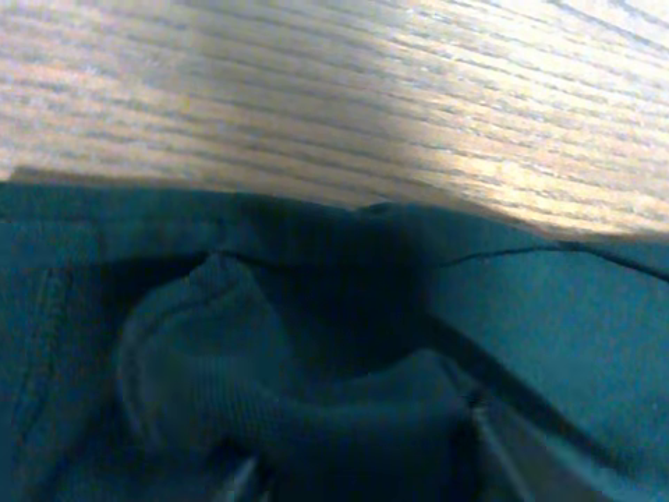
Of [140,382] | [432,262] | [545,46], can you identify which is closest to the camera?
[140,382]

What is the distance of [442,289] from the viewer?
0.129 metres

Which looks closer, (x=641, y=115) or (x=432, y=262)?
(x=432, y=262)

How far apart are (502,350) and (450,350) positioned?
0.017 metres

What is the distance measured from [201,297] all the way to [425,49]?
10.0 centimetres

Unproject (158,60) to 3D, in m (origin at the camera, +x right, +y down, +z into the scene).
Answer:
(-0.046, -0.050, 0.122)

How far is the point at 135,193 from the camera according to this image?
0.377 feet

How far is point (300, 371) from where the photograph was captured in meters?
0.116

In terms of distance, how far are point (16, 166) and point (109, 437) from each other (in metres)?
0.067

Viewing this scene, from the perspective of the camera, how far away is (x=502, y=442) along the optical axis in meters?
0.068

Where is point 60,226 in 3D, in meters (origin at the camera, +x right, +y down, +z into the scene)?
(-0.062, -0.006, 0.107)

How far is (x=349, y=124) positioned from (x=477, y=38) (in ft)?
0.182

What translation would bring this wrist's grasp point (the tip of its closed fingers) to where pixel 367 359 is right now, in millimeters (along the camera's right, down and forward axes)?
(2, -5, 28)

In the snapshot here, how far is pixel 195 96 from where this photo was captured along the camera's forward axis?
0.404 feet

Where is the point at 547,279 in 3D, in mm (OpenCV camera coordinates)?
(67, 9, 138)

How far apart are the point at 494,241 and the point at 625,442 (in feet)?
0.266

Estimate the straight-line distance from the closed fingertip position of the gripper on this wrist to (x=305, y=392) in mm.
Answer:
23

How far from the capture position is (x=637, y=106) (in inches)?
6.19

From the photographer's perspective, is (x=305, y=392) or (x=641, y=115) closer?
(x=305, y=392)

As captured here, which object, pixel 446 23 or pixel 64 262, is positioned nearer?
pixel 64 262

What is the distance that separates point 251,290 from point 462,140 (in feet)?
0.259

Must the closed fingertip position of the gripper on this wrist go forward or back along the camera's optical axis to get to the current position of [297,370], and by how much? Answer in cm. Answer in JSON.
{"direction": "forward", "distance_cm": 2.1}

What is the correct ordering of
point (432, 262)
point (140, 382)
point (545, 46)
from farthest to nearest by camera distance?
point (545, 46)
point (432, 262)
point (140, 382)

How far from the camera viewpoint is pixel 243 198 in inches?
4.74

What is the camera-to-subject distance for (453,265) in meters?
0.130

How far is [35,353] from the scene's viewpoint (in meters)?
0.105

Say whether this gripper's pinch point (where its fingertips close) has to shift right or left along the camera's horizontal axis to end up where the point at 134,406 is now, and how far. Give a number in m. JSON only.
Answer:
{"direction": "left", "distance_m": 0.052}
